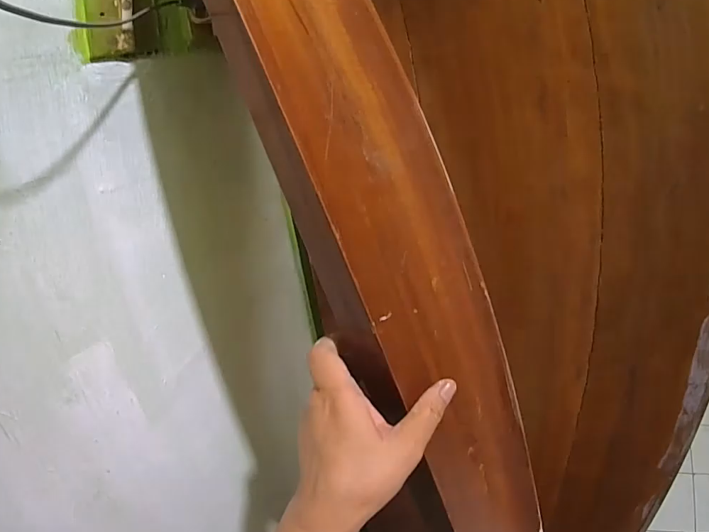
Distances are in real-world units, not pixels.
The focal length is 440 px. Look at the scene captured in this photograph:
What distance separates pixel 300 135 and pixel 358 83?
0.273ft

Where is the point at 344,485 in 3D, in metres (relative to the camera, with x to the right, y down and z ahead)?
(-0.005, 0.136, 0.247)

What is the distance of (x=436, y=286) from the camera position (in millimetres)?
334

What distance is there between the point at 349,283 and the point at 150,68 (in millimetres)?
294

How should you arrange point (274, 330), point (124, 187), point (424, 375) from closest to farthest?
point (424, 375), point (124, 187), point (274, 330)

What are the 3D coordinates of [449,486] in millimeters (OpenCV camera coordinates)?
(82, 182, 325)

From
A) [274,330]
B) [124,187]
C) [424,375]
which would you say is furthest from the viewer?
[274,330]

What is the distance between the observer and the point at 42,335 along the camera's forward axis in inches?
11.43

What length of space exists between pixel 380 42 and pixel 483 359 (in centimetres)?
28.9

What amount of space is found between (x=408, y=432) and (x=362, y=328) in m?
0.076

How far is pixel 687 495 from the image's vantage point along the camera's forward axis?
110.0 cm

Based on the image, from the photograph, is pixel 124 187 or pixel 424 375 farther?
pixel 124 187

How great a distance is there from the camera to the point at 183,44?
38.3 cm

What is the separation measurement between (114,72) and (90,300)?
20.8 cm

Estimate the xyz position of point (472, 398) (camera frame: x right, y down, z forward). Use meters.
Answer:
(0.102, 0.112, 0.353)

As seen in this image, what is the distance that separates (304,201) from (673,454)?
0.516m

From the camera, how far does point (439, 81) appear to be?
0.396 m

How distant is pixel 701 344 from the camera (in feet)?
1.104

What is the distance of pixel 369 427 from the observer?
0.864 feet

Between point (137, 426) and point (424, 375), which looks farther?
point (137, 426)

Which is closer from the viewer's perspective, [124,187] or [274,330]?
[124,187]

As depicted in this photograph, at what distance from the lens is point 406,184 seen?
12.84 inches

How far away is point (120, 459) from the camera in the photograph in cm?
35.2
